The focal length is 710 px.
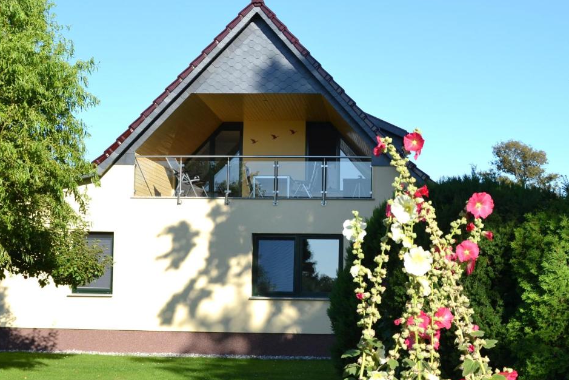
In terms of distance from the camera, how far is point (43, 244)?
10.9 metres

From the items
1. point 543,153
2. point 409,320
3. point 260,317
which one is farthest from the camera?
point 543,153

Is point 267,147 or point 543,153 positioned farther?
point 543,153

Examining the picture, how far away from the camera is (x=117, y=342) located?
51.4 ft

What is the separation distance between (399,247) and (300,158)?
27.6 feet

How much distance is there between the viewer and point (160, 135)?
16356 millimetres

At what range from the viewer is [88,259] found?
12033 millimetres

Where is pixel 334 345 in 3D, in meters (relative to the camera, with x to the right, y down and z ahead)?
(0.56, 1.74, 8.00)

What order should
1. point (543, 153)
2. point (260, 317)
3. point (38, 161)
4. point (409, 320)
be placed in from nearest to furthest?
point (409, 320), point (38, 161), point (260, 317), point (543, 153)

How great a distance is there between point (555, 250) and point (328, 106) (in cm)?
1093

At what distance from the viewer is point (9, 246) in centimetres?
1031

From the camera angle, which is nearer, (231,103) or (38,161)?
(38,161)

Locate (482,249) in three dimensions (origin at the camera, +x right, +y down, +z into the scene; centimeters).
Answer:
(178, 54, 644)

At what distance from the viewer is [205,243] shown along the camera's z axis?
618 inches

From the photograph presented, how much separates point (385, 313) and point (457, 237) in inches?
41.7

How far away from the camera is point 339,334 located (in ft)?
25.8

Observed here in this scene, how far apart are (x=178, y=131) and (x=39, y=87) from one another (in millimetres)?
7848

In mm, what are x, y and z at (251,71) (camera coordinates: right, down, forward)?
(-732, -2604, 15711)

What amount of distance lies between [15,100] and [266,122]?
9.25 m

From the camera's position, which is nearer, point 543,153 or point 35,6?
point 35,6

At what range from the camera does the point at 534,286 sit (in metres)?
6.08

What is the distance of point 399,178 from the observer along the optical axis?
168 inches

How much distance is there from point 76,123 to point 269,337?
7.19 meters
